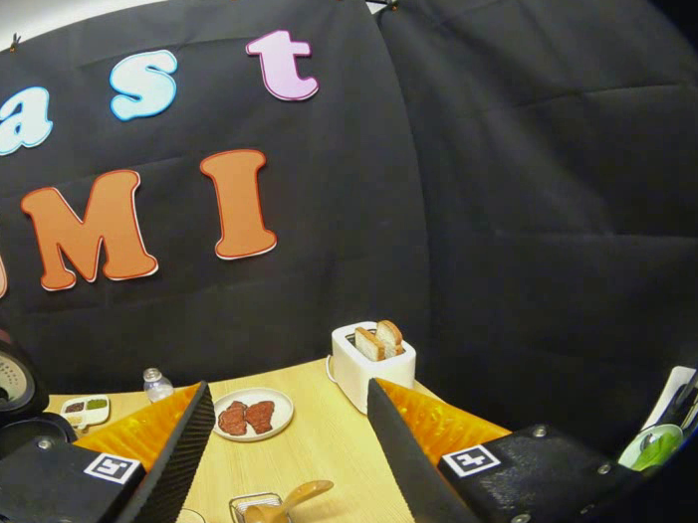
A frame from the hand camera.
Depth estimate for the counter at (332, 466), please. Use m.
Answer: Looks like 0.476 m.
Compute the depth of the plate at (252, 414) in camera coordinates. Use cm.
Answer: 63.5 cm.
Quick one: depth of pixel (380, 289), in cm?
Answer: Depth: 99.3 cm.
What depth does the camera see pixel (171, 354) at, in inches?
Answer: It's about 30.2 in away.
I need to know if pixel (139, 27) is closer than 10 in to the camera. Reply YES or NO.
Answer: NO.
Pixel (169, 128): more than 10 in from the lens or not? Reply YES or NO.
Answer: YES.
